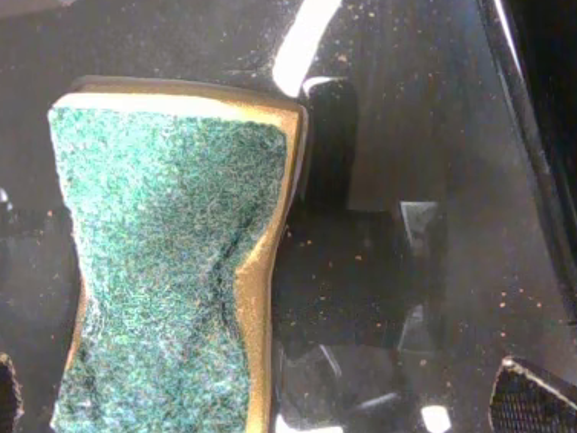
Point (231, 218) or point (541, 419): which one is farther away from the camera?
Point (231, 218) is farther.
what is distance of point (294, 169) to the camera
Point (294, 169) sits about 12.3 cm away.
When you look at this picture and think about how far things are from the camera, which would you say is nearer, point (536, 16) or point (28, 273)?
Point (536, 16) is nearer.
